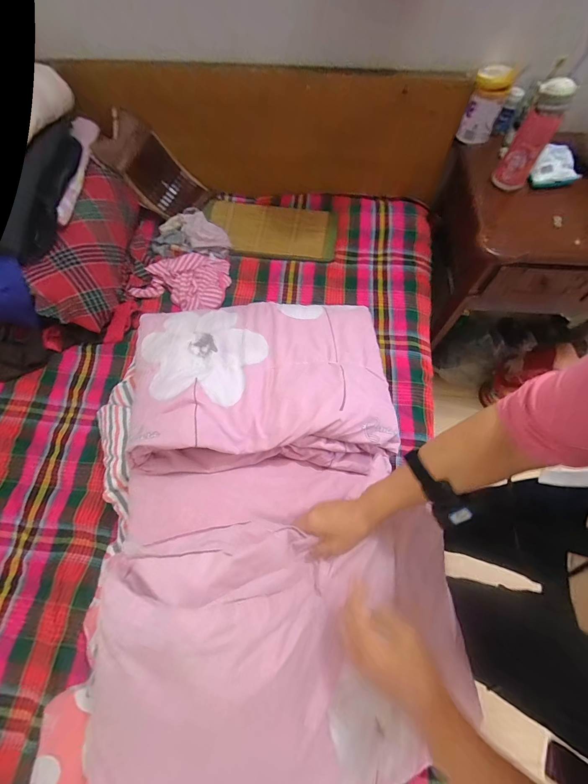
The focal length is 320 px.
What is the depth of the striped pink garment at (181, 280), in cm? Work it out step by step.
Edge pixels: (128, 291), (230, 284)
Actual span ≈ 32.5 cm
Span in pixels = √((230 - 128)² + (291 - 284)²) = 102 px
Depth = focal length × actual span / span in pixels = 320 × 32.5 / 102 = 102.0 cm
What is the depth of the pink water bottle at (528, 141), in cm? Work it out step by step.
Edge pixels: (564, 77), (504, 191)
Actual span ≈ 31.5 cm
Span in pixels = √((564 - 504)² + (191 - 77)²) = 129 px
Depth = focal length × actual span / span in pixels = 320 × 31.5 / 129 = 78.1 cm
